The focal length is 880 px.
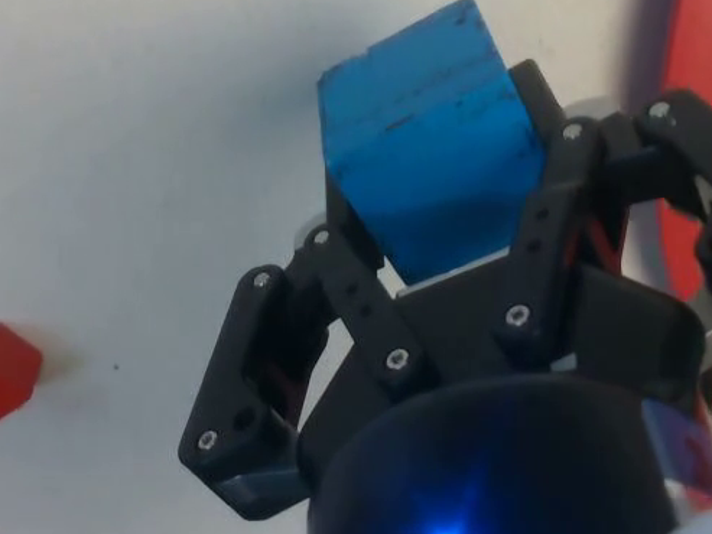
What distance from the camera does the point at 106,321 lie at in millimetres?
401

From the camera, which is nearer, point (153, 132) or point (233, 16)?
point (233, 16)

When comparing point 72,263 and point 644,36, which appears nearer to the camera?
point 644,36

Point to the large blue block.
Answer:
[433,159]

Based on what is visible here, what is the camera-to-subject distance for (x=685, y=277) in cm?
38.1

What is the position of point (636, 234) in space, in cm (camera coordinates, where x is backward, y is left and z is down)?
(-39.5, -12.4, -1.4)

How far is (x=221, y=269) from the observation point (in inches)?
15.30

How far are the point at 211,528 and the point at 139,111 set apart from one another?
261 millimetres

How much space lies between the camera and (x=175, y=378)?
1.397 feet

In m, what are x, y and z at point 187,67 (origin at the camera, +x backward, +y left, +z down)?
(-0.330, 0.064, -0.076)

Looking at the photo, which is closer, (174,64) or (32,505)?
(174,64)

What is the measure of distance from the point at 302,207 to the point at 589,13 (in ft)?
0.445

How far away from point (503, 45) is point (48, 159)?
18.4 cm

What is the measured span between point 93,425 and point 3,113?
174 millimetres

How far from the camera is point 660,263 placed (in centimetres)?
40.6

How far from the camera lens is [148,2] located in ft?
1.029

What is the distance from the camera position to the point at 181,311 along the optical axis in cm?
40.1

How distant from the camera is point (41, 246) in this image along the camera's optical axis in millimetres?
373
